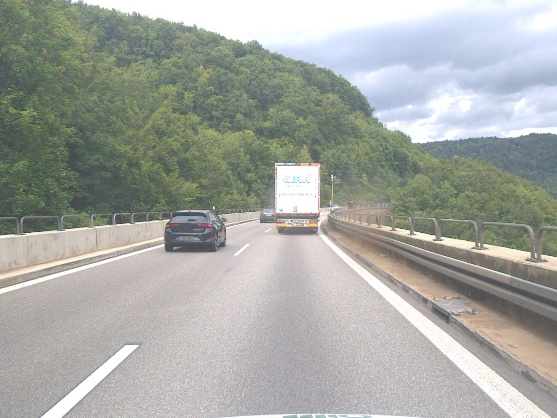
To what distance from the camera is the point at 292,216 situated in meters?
34.7

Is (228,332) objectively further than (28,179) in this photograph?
No

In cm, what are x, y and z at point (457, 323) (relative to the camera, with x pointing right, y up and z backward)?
(229, -140, -715)

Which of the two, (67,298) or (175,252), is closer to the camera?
(67,298)

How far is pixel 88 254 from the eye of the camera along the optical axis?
16449 millimetres

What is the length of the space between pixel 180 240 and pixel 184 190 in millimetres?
24867

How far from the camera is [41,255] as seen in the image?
45.5 ft

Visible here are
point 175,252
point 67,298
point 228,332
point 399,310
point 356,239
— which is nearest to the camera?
point 228,332

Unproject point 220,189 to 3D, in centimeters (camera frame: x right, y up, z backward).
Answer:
(-578, 187, -5639)

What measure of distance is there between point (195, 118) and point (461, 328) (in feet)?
198

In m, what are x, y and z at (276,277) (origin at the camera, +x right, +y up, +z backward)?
(-0.03, -1.41, -12.07)

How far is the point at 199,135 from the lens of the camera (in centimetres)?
6724

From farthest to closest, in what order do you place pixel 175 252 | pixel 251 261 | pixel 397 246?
1. pixel 175 252
2. pixel 251 261
3. pixel 397 246

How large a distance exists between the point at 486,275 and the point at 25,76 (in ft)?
79.2

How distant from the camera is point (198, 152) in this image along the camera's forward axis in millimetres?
63470

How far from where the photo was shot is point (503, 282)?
23.0ft

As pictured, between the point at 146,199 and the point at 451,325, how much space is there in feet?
120

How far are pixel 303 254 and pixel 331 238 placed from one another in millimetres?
9379

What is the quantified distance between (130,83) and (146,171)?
14086 mm

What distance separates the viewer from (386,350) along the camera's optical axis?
6.01 m

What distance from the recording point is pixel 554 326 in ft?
19.5

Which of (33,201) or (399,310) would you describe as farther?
(33,201)

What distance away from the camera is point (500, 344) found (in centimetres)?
578
